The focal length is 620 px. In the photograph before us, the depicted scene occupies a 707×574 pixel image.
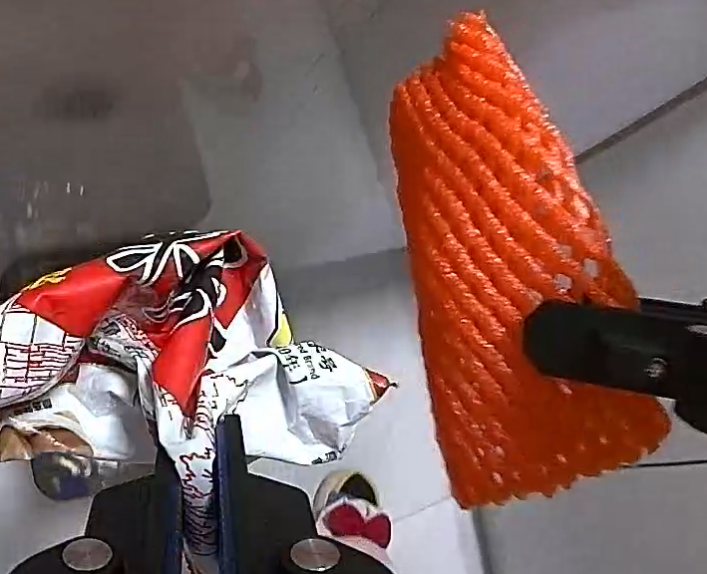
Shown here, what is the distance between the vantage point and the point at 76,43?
20.6cm

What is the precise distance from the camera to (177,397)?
0.361ft

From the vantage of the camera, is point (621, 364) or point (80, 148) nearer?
point (621, 364)

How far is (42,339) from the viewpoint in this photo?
0.107 meters

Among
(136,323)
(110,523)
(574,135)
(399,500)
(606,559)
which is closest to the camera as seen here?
(110,523)

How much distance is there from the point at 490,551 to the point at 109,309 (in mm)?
1019

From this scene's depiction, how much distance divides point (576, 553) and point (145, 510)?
2.913ft

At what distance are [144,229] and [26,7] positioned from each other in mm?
324

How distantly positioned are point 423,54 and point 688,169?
411mm

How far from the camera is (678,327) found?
0.385 ft

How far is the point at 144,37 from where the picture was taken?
22.1cm

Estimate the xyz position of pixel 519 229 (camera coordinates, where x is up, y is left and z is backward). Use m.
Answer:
(0.015, -0.045, -0.160)

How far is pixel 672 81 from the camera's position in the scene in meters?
0.501

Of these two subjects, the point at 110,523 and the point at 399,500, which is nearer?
the point at 110,523

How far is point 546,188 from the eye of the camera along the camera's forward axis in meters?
0.156

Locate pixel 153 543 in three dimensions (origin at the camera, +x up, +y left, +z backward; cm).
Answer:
(-3.7, 2.7, -7.8)

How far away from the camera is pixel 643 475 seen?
2.264 ft
